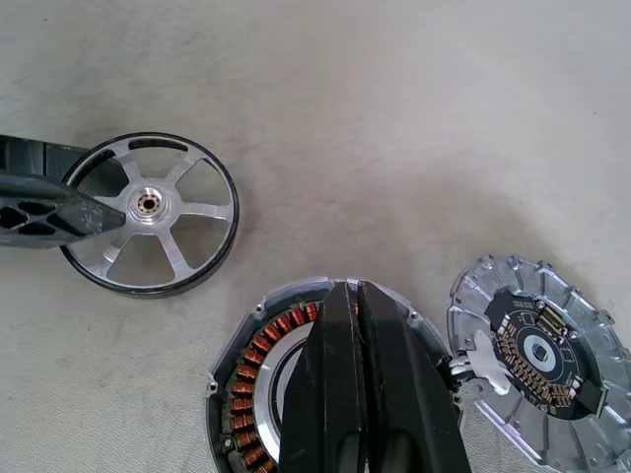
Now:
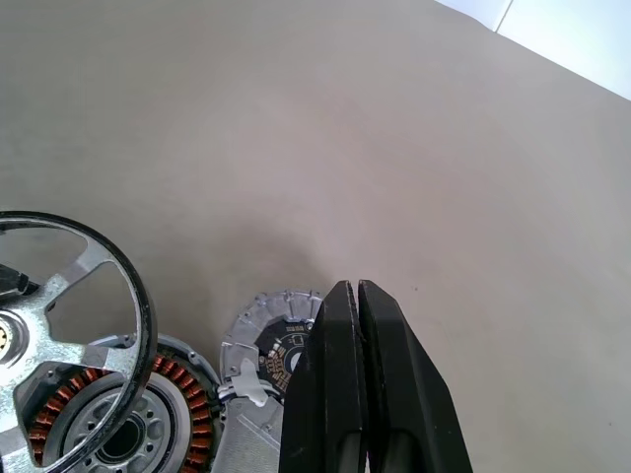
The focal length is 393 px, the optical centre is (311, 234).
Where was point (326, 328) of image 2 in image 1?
on the gripper
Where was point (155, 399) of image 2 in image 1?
hidden
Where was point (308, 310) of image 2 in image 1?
[538, 284]
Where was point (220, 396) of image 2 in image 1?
[453, 372]
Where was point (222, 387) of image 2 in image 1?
[456, 361]
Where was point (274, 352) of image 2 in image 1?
[503, 329]
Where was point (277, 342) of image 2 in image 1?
[506, 317]
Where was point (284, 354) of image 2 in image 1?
[515, 333]
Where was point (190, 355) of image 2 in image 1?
[411, 315]
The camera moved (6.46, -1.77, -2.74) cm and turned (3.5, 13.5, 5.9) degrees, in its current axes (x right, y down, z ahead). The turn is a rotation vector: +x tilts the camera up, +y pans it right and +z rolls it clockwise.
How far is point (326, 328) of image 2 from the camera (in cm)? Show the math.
Match in image 1: it moves with the camera, so can't triangulate
Estimated depth ≈ 7.6 cm
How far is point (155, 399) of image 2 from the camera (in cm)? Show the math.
Match in image 1: hidden, so can't triangulate
Estimated depth ≈ 17.4 cm
